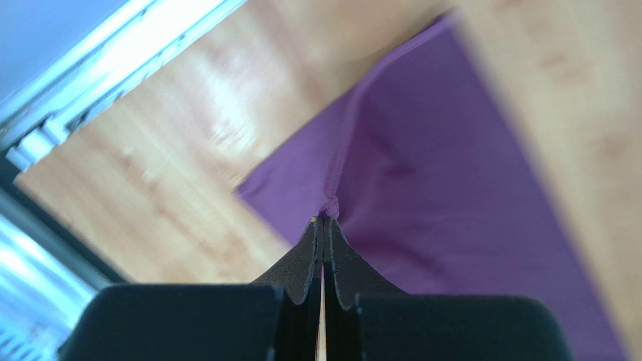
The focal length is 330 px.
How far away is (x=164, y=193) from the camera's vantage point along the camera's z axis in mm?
292

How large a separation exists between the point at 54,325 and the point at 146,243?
0.141 m

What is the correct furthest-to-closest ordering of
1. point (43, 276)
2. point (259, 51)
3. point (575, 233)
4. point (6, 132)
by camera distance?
point (575, 233)
point (43, 276)
point (6, 132)
point (259, 51)

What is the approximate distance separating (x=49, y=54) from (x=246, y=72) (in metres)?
0.156

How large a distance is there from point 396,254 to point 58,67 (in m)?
0.344

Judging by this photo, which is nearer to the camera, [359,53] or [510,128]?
[359,53]

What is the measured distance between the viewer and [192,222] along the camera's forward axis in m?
0.305

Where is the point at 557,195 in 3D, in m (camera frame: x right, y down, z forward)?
(0.233, 0.012, 0.323)

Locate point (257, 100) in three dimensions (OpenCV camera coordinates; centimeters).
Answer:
(-5.7, -6.9, 26.9)

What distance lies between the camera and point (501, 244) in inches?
13.39

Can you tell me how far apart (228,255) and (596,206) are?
37.8 cm

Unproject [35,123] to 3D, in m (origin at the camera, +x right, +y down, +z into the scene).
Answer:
(-0.253, -0.053, 0.280)

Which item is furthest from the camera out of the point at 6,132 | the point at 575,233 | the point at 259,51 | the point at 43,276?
the point at 575,233

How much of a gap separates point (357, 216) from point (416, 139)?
0.302 feet

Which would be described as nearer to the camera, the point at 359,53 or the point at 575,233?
the point at 359,53

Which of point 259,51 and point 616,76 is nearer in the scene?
point 259,51

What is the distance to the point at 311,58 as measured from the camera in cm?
26.1

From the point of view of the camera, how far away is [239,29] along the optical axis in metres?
0.249

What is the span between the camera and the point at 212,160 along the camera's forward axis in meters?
0.284

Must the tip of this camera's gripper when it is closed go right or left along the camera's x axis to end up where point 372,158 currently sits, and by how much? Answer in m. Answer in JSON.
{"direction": "right", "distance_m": 0.044}

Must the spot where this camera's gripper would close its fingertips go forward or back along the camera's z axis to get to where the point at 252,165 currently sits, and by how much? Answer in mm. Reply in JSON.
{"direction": "forward", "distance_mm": 140}

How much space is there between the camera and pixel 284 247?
12.66 inches

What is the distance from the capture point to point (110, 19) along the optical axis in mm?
247

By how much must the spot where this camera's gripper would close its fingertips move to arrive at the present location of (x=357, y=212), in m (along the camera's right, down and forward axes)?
(0.032, 0.009, 0.168)

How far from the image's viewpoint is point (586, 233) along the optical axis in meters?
0.343

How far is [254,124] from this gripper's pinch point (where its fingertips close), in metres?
0.156
